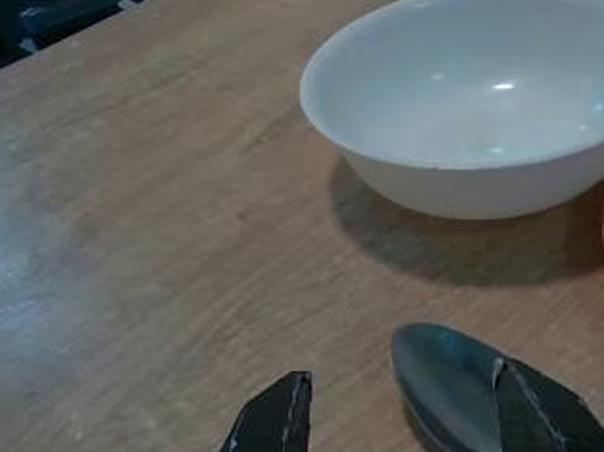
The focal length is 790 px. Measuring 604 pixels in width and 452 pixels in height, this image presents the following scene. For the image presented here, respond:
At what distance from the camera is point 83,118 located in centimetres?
47.5

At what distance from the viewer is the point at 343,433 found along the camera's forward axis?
0.858 ft

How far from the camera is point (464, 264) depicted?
31.4 cm

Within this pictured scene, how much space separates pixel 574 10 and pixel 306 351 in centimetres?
20.0

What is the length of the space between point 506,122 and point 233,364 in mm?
175

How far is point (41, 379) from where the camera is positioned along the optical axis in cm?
30.8

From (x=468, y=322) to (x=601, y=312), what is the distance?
48 mm

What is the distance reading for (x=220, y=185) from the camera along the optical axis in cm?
39.1

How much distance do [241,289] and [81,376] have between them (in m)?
0.072

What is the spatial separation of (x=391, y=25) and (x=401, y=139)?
2.24 inches

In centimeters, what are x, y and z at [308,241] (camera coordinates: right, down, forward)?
(0.3, 0.7, 34.4)

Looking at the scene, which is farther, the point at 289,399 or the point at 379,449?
the point at 379,449

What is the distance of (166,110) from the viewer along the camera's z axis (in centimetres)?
46.1

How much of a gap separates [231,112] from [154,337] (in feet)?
0.548

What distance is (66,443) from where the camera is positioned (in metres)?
0.280

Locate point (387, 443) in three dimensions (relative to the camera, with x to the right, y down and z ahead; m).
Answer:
(0.028, 0.072, 0.254)

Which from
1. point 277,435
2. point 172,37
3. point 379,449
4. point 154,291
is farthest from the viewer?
point 172,37

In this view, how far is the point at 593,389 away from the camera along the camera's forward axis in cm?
25.4

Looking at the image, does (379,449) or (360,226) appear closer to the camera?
(379,449)

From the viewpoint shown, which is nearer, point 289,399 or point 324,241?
point 289,399

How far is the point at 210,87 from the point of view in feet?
1.542

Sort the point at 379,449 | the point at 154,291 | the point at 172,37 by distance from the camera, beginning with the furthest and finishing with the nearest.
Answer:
the point at 172,37
the point at 154,291
the point at 379,449

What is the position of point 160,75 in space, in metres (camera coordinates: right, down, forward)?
(-0.086, -0.091, 0.496)
